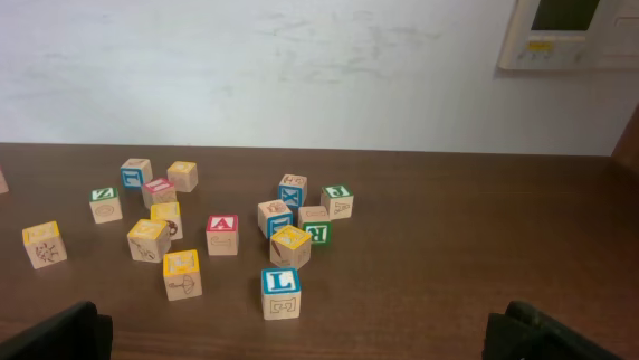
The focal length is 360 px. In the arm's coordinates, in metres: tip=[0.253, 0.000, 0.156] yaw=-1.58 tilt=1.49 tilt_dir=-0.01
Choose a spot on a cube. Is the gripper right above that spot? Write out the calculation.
Cube: at (279, 280)
Going straight down, the gripper lands: below the image
Gap right in the image ≈ -0.001 m
Gap up in the image ≈ 0.163 m
Image right, in the arm's axes = (cos(yaw), sin(yaw)) = (cos(-1.58), sin(-1.58)) = (-0.009, -1.000)
Image up, in the arm's axes = (-sin(yaw), cos(yaw)) = (1.000, -0.009)
Move = gap right × image right + gap up × image up = -0.001 × (-0.009, -1.000) + 0.163 × (1.000, -0.009) = (0.163, 0.000) m
Target = tip + move = (0.253, 0.000) + (0.163, 0.000) = (0.416, 0.000) m
Distance to move = √(0.163² + 0.000²) = 0.163 m
Lined up (within 0.02 m)? 0.163 ≥ 0.02, so no
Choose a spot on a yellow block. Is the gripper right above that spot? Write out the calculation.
Yellow block: at (181, 263)
Going straight down, the gripper lands: below the image
Gap right in the image ≈ -0.088 m
Gap up in the image ≈ 0.182 m
Image right, in the arm's axes = (cos(yaw), sin(yaw)) = (cos(-1.58), sin(-1.58)) = (-0.009, -1.000)
Image up, in the arm's axes = (-sin(yaw), cos(yaw)) = (1.000, -0.009)
Move = gap right × image right + gap up × image up = -0.088 × (-0.009, -1.000) + 0.182 × (1.000, -0.009) = (0.183, 0.086) m
Target = tip + move = (0.253, 0.000) + (0.183, 0.086) = (0.436, 0.086) m
Distance to move = √(0.183² + 0.086²) = 0.202 m
Lined up (within 0.02 m)? 0.202 ≥ 0.02, so no
